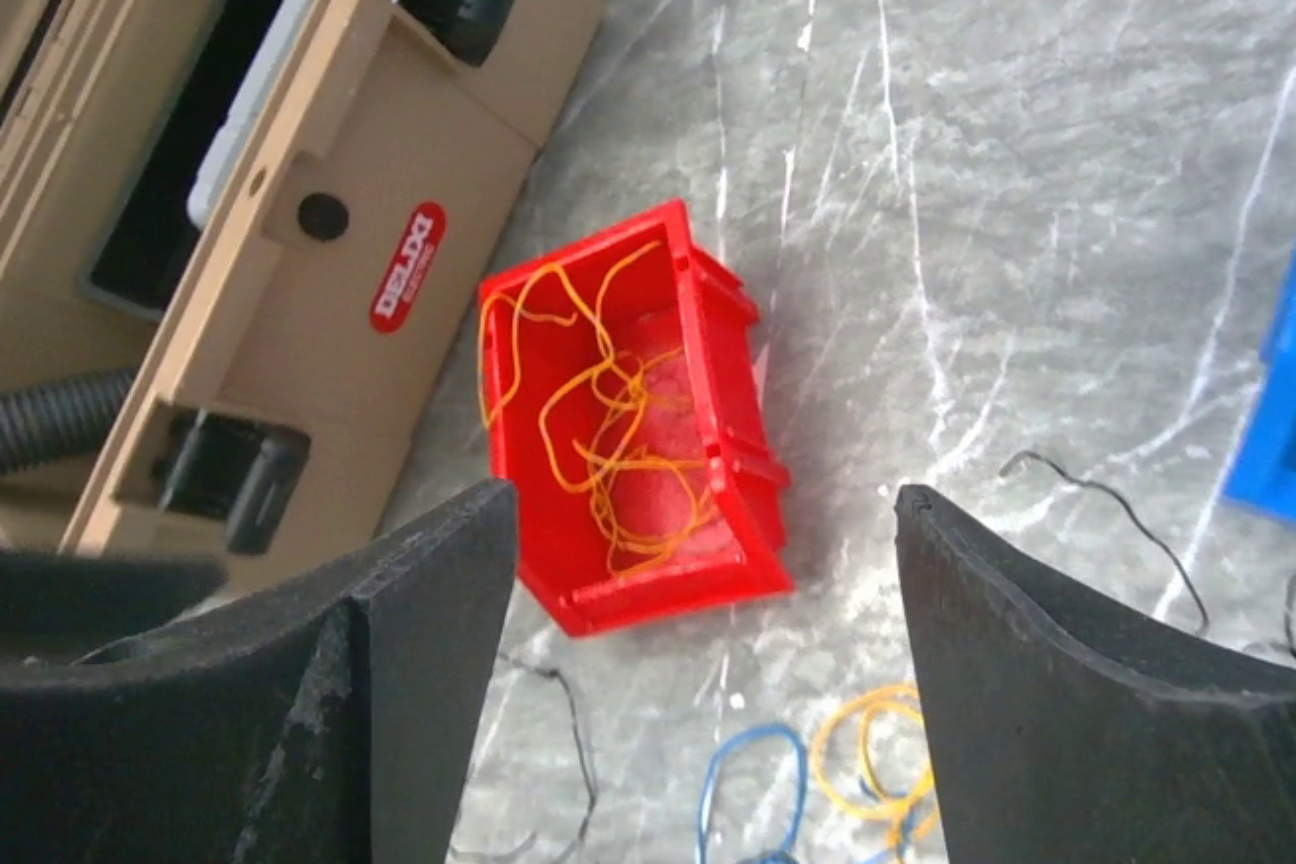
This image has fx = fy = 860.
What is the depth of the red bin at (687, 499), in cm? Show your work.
True span: about 18.2 cm
Edge pixels: (592, 237), (674, 613)
Span in pixels = sqrt((674 - 592)^2 + (613 - 237)^2) = 385 px
Distance from the camera = focal length * true span / span in pixels = 860 * 18.2 / 385 = 40.7 cm
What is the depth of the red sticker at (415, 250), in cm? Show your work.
True span: about 7.9 cm
Edge pixels: (380, 331), (437, 203)
Span in pixels = sqrt((437 - 380)^2 + (331 - 203)^2) = 140 px
Distance from the camera = focal length * true span / span in pixels = 860 * 7.9 / 140 = 48.5 cm
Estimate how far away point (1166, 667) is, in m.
0.070
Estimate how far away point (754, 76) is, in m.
0.493
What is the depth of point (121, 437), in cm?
37.3
